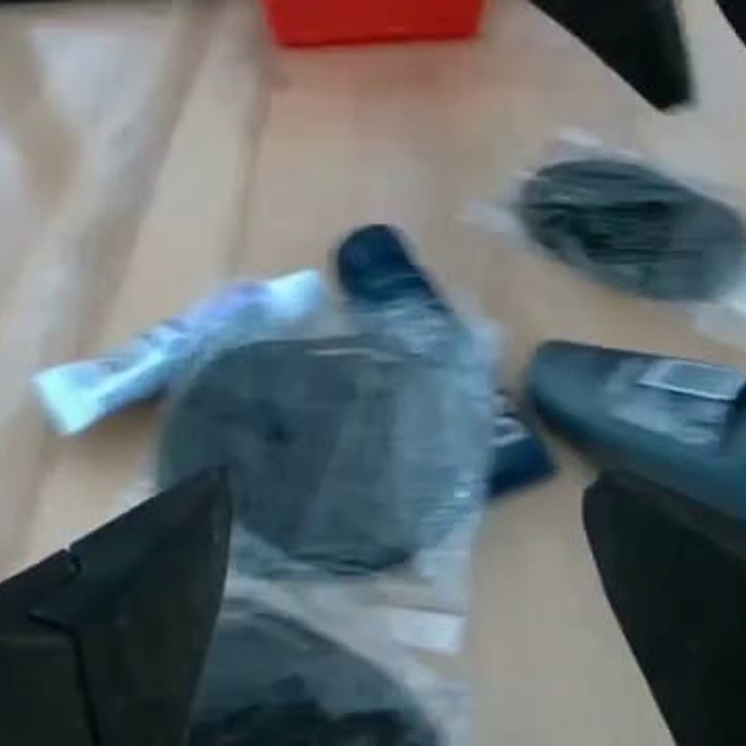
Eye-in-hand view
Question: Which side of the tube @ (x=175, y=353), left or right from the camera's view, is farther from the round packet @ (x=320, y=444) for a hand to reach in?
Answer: left

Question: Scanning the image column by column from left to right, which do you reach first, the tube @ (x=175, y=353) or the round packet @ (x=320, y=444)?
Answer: the tube

